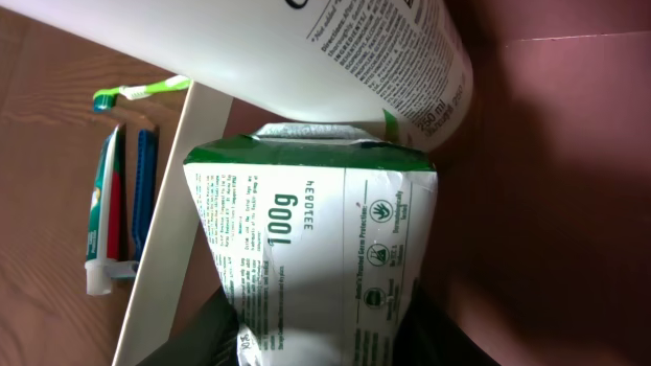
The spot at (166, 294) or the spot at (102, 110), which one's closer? The spot at (166, 294).
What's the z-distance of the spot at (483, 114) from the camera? 13.4 cm.
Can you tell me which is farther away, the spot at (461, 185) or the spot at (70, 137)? The spot at (70, 137).
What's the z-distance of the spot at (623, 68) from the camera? 11.2 cm.
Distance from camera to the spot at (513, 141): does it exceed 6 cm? Yep.
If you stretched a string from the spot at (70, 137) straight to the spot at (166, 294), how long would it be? 37.9 cm.
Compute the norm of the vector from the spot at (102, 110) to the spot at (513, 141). 36.2 cm.
